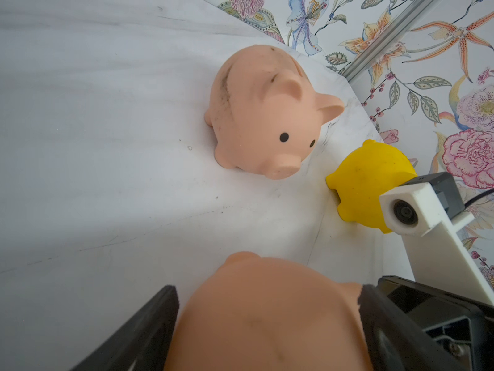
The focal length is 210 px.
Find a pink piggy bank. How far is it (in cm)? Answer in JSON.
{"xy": [266, 115], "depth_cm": 15.5}
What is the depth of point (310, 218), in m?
0.26
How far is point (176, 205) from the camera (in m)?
0.17
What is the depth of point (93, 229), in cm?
12.7
